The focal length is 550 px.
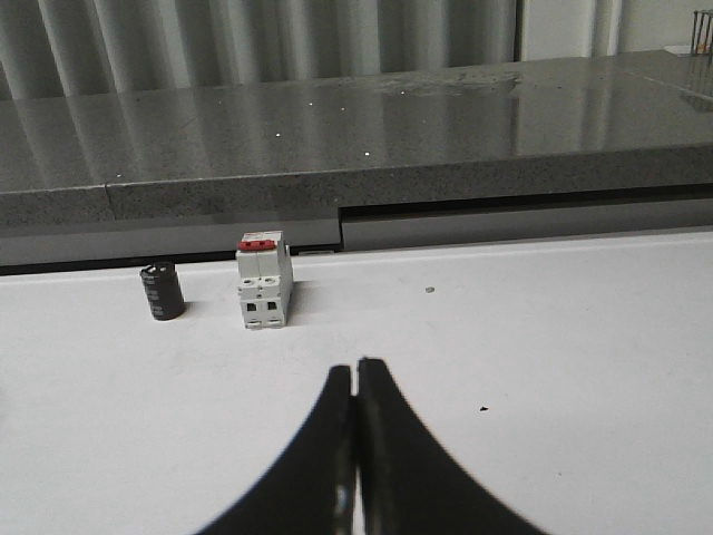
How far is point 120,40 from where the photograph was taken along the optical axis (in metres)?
1.053

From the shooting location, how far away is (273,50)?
1084 mm

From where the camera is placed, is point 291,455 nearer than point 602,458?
Yes

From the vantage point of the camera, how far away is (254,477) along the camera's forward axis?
0.333 meters

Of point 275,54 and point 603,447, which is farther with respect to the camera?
point 275,54

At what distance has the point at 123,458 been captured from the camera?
0.356 metres

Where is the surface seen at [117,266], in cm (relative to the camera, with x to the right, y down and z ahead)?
(-26.2, 1.4, 61.6)

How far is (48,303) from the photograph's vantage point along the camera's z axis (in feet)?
1.786

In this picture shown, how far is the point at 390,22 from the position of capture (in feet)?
3.397

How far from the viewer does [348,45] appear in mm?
1064

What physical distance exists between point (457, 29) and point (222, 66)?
46.2cm

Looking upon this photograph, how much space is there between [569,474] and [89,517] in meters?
0.276

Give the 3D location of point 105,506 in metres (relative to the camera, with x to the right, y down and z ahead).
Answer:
(-0.144, 0.147, 0.322)

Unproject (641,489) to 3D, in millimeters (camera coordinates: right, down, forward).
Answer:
(158, 129, 304)

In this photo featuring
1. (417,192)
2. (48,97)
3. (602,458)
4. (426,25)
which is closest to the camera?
(602,458)

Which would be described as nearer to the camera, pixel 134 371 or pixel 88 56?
pixel 134 371

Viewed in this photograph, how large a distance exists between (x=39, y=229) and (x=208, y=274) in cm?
18.9

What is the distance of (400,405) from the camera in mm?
93

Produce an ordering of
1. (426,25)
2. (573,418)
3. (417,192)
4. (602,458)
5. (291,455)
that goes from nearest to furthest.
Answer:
(291,455), (602,458), (573,418), (417,192), (426,25)

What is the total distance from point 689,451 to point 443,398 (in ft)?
0.480

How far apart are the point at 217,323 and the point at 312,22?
73.8 cm

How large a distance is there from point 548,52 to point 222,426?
0.952 meters

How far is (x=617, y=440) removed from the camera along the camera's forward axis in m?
0.337
